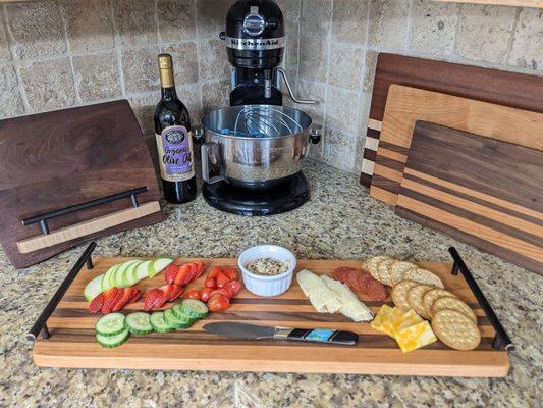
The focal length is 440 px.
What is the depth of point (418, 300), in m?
0.688
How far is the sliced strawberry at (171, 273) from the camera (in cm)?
76.5
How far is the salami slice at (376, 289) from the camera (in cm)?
72.2
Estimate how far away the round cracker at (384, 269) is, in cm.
75.9
